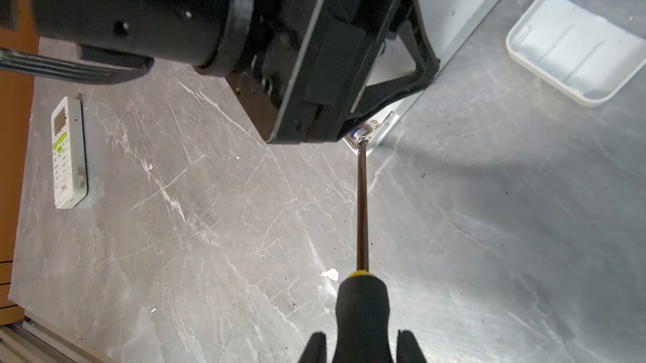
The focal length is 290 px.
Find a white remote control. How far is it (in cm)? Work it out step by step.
Location: (68, 138)
Edge pixels: (66, 97), (71, 207)
Size in the image = √((71 − 66)² + (207 − 97)²) = 110 px
Actual size ≈ 14.6 cm
Distance = focal length × actual size ÷ size in the image = 290 × 14.6 ÷ 110 = 38.5 cm
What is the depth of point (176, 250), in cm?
28.3
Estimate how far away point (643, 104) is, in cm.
13.1
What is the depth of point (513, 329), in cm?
14.8
